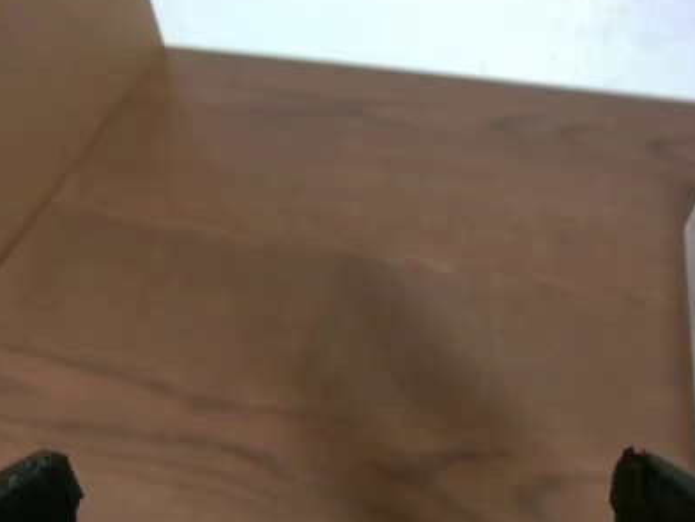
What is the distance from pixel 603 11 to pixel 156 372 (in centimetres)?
66.2

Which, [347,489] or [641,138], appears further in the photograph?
[641,138]

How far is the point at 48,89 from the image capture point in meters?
0.69

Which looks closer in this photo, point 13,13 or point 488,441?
point 488,441

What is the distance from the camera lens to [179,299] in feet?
2.00

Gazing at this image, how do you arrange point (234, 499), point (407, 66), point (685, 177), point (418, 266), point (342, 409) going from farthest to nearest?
point (407, 66) > point (685, 177) > point (418, 266) > point (342, 409) > point (234, 499)

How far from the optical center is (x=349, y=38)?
0.81 m

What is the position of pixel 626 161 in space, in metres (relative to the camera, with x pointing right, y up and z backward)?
(0.341, 0.120, -0.707)

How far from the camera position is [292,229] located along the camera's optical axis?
2.181 ft

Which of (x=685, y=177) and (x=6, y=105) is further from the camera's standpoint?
(x=685, y=177)

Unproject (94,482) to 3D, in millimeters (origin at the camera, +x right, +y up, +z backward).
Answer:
(-223, -194, -493)

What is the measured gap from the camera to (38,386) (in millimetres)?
553

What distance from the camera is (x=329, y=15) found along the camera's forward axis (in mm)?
789

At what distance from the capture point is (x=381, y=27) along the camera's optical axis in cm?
78.7

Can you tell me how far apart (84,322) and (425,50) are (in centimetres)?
55.9

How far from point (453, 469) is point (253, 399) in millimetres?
192

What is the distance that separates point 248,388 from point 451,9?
0.54m

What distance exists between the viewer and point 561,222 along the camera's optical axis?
65.2 cm

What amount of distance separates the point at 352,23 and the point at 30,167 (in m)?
0.45

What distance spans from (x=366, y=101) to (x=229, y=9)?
0.772 ft

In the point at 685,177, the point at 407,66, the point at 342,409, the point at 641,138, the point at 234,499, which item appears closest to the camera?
the point at 234,499

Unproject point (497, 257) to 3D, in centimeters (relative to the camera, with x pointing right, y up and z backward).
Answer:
(16.2, 0.3, -62.6)

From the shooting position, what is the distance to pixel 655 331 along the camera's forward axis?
55.9 centimetres
